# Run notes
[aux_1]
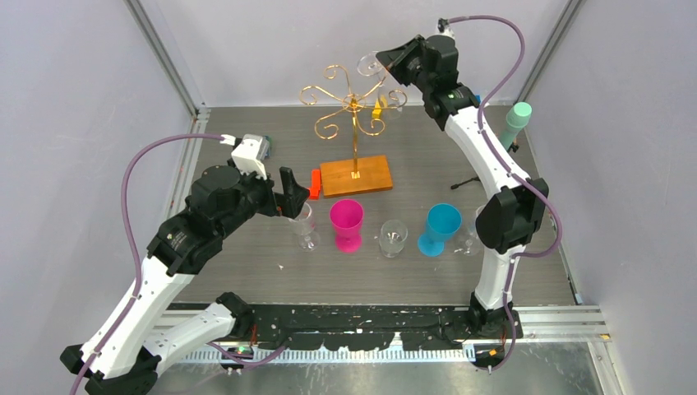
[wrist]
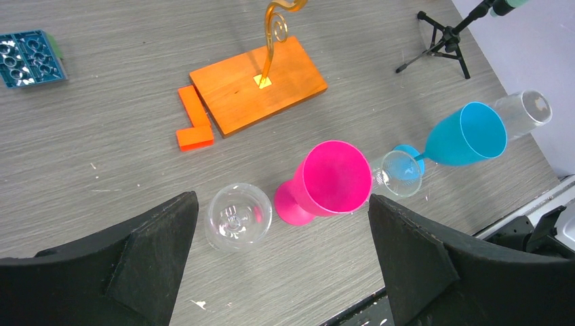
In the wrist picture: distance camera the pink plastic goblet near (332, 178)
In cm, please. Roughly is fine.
39

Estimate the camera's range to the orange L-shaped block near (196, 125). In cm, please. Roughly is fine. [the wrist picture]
45

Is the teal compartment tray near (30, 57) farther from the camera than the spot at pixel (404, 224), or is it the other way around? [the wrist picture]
teal compartment tray near (30, 57)

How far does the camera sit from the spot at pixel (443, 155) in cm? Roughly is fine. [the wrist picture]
43

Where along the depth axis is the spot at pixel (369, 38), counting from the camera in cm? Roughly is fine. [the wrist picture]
62

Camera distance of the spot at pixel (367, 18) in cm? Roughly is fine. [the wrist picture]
64

